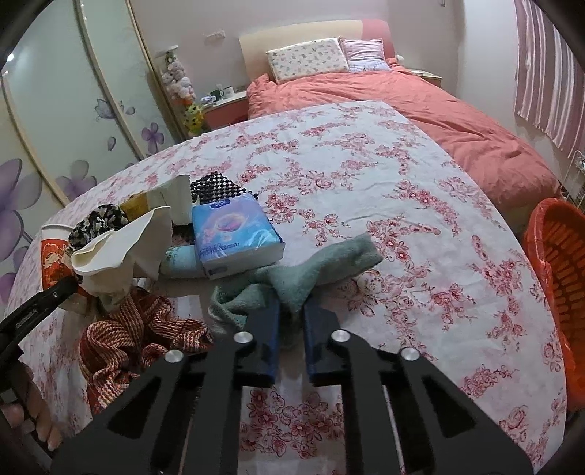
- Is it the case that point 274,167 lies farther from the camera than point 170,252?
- yep
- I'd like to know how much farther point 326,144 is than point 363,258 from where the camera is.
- approximately 13.0 centimetres
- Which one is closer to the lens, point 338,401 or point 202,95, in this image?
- point 338,401
